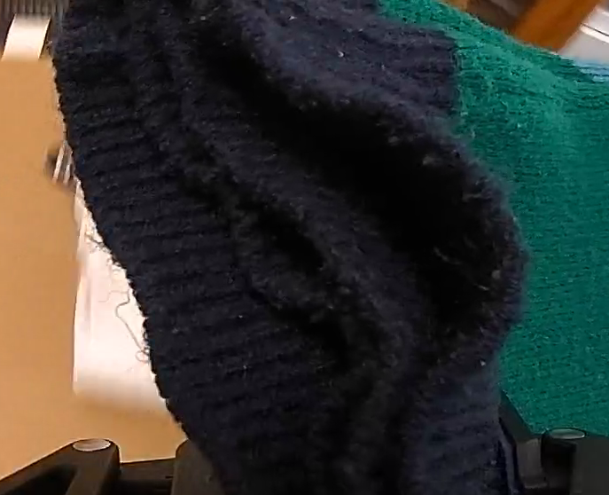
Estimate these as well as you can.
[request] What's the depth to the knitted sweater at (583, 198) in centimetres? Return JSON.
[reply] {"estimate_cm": 19}
